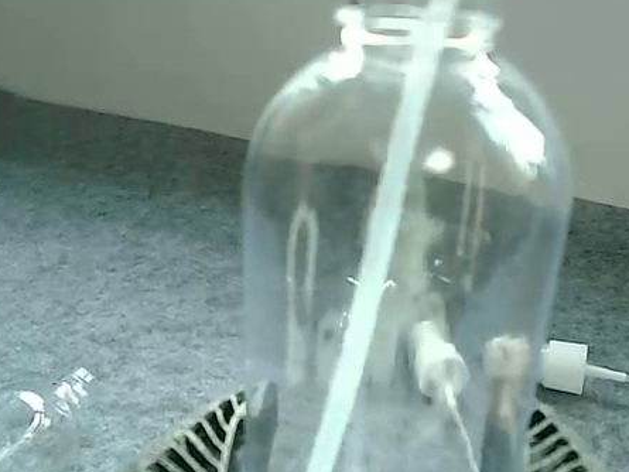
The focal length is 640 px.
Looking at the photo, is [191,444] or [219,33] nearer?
[191,444]

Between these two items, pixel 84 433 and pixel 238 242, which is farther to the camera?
pixel 238 242

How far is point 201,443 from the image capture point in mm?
107

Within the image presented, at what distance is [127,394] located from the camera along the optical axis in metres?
0.301

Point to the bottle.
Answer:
(404,291)

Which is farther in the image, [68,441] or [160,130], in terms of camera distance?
[160,130]

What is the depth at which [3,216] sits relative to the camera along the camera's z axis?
1.512ft

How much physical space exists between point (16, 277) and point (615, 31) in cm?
39.7

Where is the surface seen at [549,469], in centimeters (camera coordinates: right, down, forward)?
(3.7, 3.7, 9.7)

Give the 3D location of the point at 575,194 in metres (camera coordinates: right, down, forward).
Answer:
(0.190, -0.030, 0.459)

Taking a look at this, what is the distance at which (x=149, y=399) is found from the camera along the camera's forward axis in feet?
0.981

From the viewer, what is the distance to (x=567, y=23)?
410 millimetres

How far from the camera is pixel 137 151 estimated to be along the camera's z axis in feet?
1.834

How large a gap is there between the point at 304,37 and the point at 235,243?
181mm

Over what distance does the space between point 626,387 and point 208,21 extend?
0.415 metres

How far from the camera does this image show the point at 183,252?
1.359 feet

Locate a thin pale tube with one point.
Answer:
(372, 303)

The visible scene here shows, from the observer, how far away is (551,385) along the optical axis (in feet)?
0.945

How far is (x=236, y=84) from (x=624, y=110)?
0.993ft
